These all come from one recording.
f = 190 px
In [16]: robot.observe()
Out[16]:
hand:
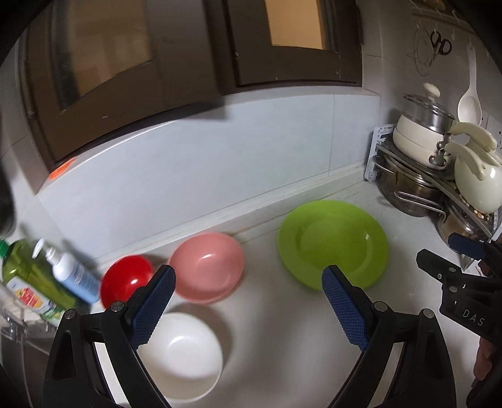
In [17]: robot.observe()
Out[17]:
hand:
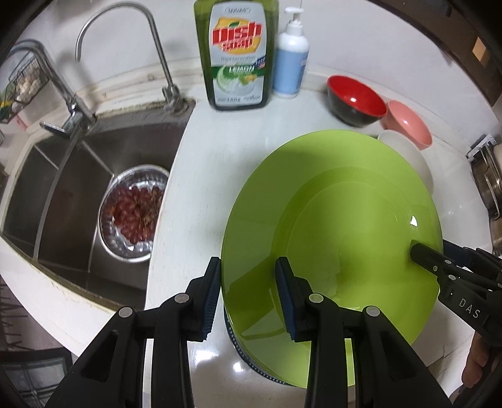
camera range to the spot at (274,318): 11 centimeters
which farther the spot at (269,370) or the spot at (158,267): the spot at (158,267)
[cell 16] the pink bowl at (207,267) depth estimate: 32 centimeters
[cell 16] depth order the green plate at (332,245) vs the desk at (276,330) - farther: the green plate
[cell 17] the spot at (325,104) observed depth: 32 centimeters
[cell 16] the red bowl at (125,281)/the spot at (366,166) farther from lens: the spot at (366,166)
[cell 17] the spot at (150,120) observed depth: 32 centimeters
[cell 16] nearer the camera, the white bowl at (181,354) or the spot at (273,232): the white bowl at (181,354)
